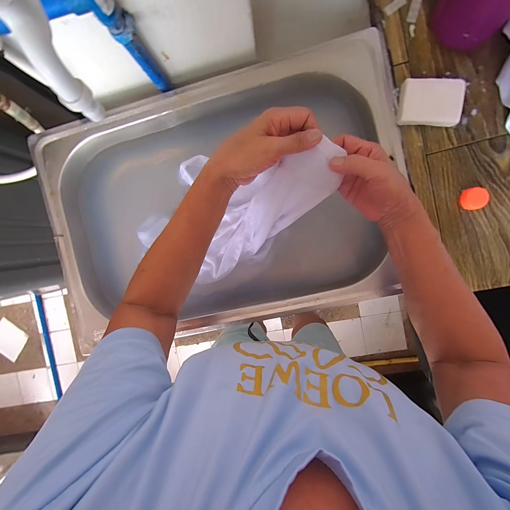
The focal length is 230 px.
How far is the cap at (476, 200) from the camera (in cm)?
34.4
